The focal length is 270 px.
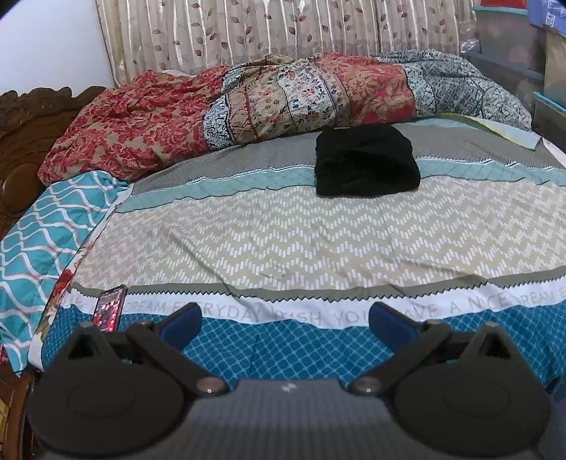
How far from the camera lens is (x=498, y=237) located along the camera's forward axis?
12.70 inches

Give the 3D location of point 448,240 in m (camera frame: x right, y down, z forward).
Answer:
(0.251, 0.014, 0.350)

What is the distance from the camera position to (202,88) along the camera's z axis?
915 mm

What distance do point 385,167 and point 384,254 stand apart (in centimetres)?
18.3

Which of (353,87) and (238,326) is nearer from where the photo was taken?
(238,326)

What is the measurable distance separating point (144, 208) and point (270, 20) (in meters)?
1.076

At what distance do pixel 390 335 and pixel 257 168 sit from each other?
57.0 centimetres

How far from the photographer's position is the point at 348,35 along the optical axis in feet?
3.468

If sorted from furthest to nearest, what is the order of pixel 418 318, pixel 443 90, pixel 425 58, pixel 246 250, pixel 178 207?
1. pixel 425 58
2. pixel 443 90
3. pixel 178 207
4. pixel 246 250
5. pixel 418 318

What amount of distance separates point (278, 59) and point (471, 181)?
0.836m

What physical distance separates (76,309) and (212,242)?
1.003ft

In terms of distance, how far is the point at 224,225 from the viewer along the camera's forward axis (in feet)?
1.529

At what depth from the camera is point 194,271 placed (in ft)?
1.309

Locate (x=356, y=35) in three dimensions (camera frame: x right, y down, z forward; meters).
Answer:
(0.363, -0.997, 1.050)

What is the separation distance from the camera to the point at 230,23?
1004mm

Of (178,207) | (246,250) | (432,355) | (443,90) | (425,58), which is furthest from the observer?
(425,58)

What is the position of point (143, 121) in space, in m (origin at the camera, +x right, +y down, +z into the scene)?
(-0.506, -0.399, 0.816)

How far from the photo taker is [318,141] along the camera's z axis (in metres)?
0.553

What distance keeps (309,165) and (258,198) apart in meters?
0.154

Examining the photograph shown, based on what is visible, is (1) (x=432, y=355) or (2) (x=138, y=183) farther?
(2) (x=138, y=183)

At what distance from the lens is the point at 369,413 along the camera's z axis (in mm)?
47

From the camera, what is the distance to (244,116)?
0.713 m

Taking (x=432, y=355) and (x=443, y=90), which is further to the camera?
(x=443, y=90)
